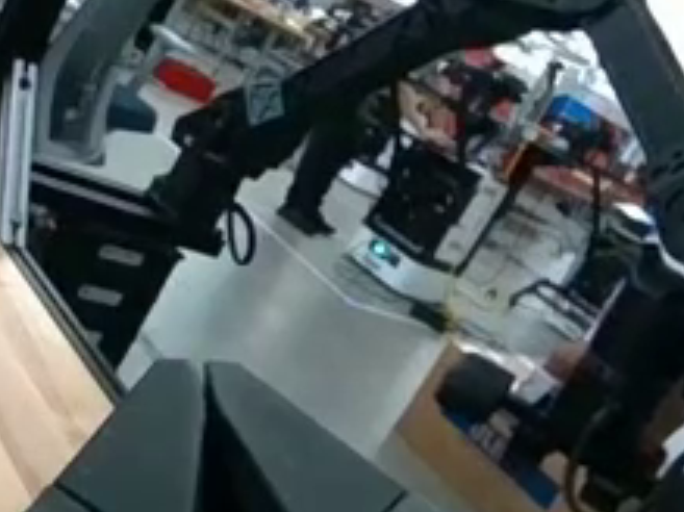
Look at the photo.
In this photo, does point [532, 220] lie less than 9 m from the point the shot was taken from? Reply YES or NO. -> YES.
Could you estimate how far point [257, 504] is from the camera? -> 0.08 m.
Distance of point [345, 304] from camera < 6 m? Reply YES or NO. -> YES.
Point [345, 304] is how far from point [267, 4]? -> 1.37 m.
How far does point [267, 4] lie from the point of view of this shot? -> 4.49 m.
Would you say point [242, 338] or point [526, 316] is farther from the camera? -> Point [526, 316].
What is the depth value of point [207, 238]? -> 0.98 m.
